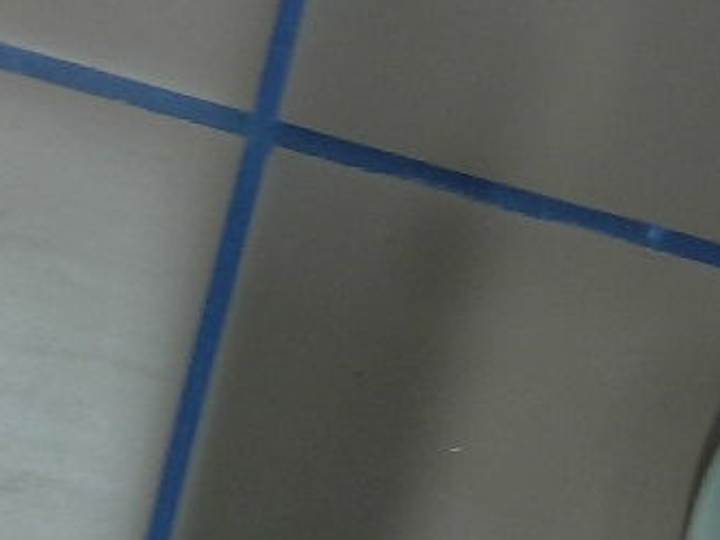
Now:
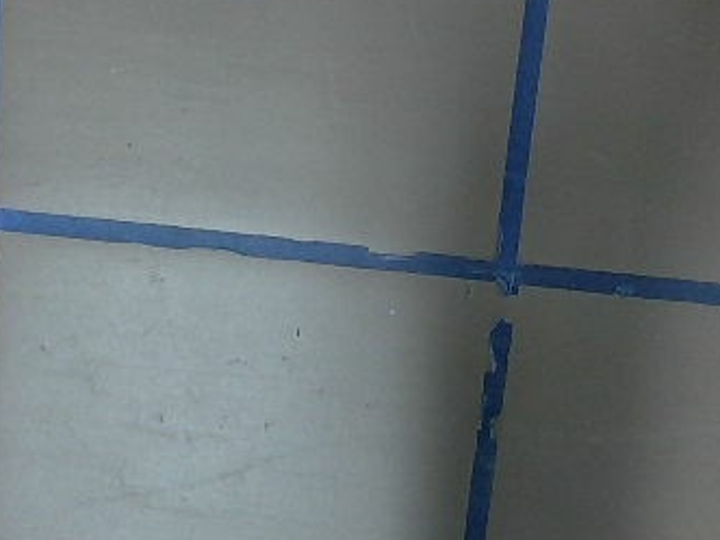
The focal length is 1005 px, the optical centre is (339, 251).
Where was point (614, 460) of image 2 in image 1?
out of view
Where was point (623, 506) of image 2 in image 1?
out of view
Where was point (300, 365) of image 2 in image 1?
out of view
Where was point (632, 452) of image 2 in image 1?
out of view
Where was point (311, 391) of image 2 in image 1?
out of view
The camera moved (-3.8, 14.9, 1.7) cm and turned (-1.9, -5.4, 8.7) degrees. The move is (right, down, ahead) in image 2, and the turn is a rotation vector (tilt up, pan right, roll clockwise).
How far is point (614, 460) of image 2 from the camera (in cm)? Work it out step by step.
Match in image 1: out of view, so can't triangulate
Depth ≈ 45.7 cm
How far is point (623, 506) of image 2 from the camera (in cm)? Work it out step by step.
Match in image 1: out of view, so can't triangulate
Depth ≈ 46.0 cm
